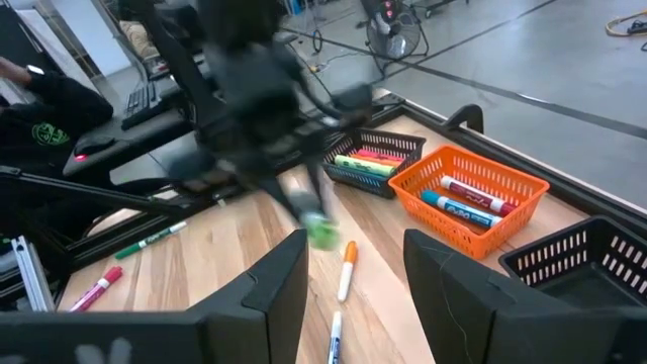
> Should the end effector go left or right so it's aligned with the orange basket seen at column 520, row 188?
right
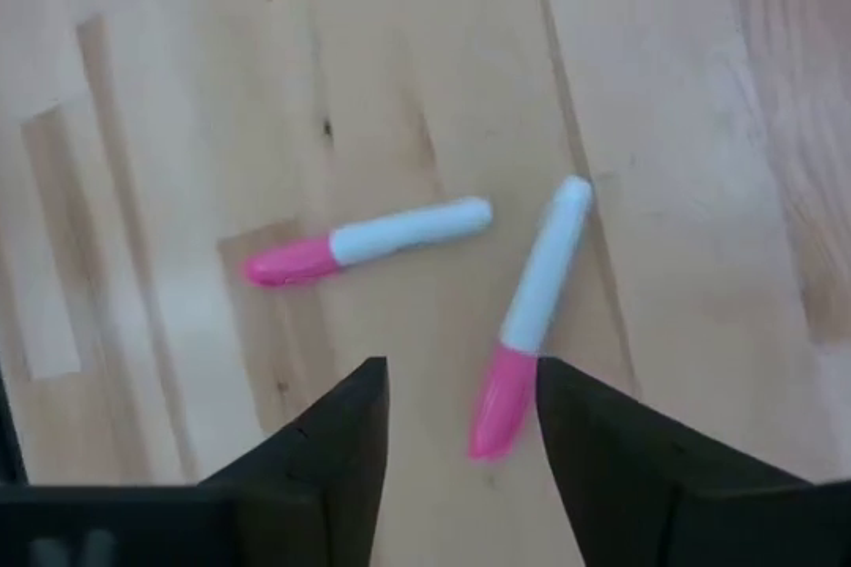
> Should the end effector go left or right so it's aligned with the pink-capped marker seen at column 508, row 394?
right
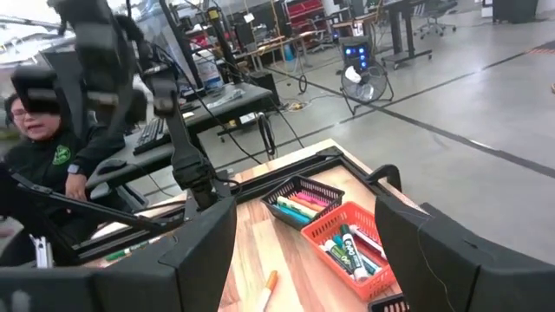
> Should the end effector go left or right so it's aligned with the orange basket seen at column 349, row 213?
right
